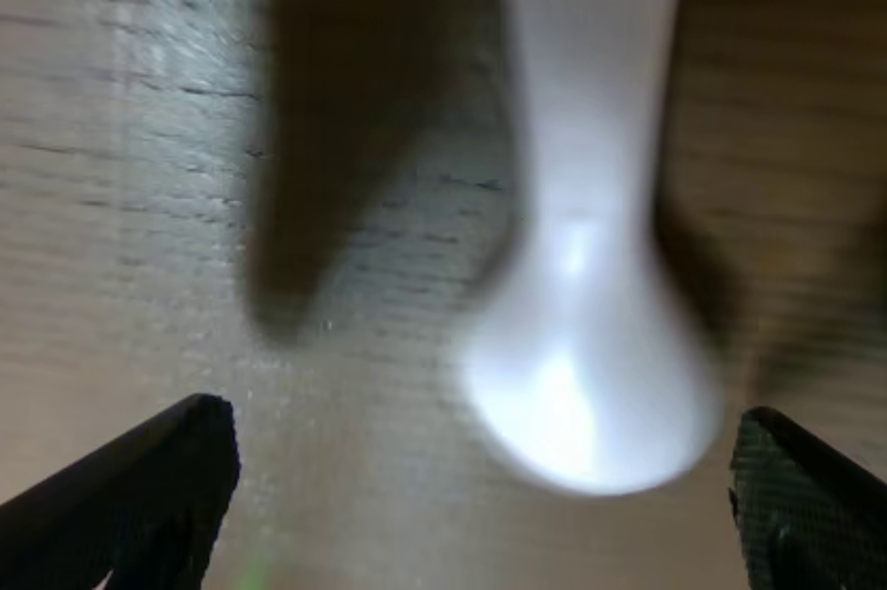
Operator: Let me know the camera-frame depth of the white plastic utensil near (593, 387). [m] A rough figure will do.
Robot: 0.10m
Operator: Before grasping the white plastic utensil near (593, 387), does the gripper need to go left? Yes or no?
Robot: no
